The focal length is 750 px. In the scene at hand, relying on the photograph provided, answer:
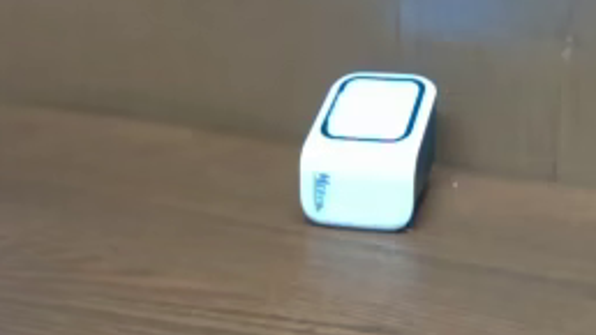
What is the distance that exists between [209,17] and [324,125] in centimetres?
24.4

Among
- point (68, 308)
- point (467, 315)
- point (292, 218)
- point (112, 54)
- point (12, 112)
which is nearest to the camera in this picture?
point (467, 315)

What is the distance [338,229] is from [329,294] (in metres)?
0.092

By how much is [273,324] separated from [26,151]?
0.435 metres

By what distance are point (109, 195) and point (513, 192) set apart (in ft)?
1.132

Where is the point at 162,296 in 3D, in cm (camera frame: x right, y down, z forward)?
(-8.6, 8.5, 50.5)

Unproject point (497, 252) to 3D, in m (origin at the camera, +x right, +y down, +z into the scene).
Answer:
(0.142, 0.060, 0.515)

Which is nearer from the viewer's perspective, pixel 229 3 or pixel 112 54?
pixel 229 3

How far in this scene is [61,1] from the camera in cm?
87.9

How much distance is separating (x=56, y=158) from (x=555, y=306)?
513 millimetres

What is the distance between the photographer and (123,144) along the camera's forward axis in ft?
2.613

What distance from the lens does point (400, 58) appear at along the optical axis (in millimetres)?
664

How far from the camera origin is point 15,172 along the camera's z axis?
0.741 meters

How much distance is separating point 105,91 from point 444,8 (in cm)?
43.3

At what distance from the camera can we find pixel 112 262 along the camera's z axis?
0.558m

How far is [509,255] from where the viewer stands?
1.673ft

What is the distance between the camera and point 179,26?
795 millimetres

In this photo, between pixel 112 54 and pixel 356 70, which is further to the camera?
pixel 112 54

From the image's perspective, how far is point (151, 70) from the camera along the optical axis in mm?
839

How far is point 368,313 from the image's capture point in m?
0.462

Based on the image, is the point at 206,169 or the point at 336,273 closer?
the point at 336,273

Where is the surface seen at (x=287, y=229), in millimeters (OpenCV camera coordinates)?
(-6, 48, 580)

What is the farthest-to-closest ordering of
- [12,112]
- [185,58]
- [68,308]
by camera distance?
[12,112], [185,58], [68,308]
